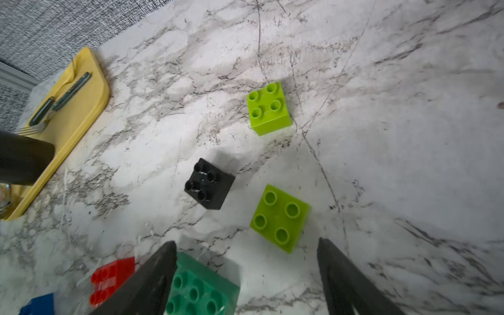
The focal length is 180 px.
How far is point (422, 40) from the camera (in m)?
0.129
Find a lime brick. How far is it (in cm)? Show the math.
Pixel: (281, 215)
Edge pixels: (257, 207), (302, 230)
Span in pixels = √((302 − 257)² + (230 − 207)²) = 51 px
True span ≈ 3.2 cm
Distance = focal length × true span ÷ span in pixels = 180 × 3.2 ÷ 51 = 11.3 cm
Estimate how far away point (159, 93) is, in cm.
24.7
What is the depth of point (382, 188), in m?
0.115
